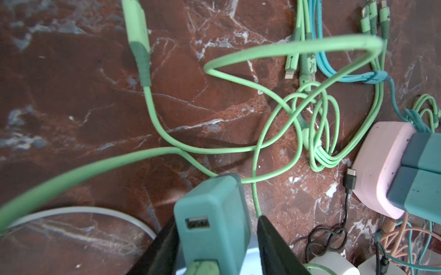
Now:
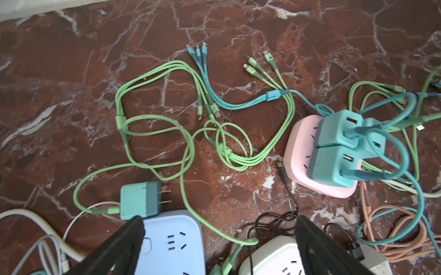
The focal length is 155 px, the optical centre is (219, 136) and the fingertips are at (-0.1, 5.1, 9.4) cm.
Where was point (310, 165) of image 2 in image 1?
[394, 185]
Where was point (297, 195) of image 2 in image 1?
[348, 207]
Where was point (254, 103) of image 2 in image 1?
[353, 80]
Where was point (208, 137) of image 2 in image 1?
[294, 113]
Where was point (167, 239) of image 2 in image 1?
out of view
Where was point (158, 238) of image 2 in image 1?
out of view
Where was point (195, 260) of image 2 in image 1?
out of view
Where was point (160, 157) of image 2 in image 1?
[211, 128]
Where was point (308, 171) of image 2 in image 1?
[393, 193]
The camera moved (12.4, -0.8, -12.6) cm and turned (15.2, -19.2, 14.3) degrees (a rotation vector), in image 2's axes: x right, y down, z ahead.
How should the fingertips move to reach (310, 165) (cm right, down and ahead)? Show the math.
Same point in image 1: (394, 185)
Lens distortion: small
With the camera's turn undone = (394, 185) rotated by (-15.2, 19.2, -14.3) degrees = (677, 196)
Disparity in x = 677 - 310 = 367 px
Pixels from centre = 677 - 219 = 458 px
Depth = (focal length * move right - pixels from centre * move ahead) / disparity = (155 * 12.4 - 458 * (-12.6)) / 367 = (1922 - (-5770.8)) / 367 = 7692.8 / 367 = 21.0 cm
Right of the camera ≈ 12.4 cm
Down from the camera ≈ 3.6 cm
From the fingertips = (right, down, depth) - fingertips = (12.4, 3.6, 21.0) - (-0.1, 5.1, 9.4) = (12.5, -1.5, 11.6) cm
Between the fingers? no
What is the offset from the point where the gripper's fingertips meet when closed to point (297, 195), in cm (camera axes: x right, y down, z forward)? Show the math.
Same point in image 1: (348, 207)
Lens distortion: small
With the camera's turn undone = (348, 207) rotated by (-15.2, 19.2, -14.3) degrees = (568, 254)
Disparity in x = 568 - 297 = 271 px
Pixels from centre = 568 - 219 = 349 px
Depth = (focal length * move right - pixels from centre * move ahead) / disparity = (155 * 12.4 - 349 * (-12.6)) / 271 = (1922 - (-4397.4)) / 271 = 6319.4 / 271 = 23.3 cm
Right of the camera ≈ 11.8 cm
Down from the camera ≈ 8.3 cm
From the fingertips = (right, down, depth) - fingertips = (11.8, 8.3, 23.3) - (-0.1, 5.1, 9.4) = (11.9, 3.2, 13.9) cm
Between the fingers? no
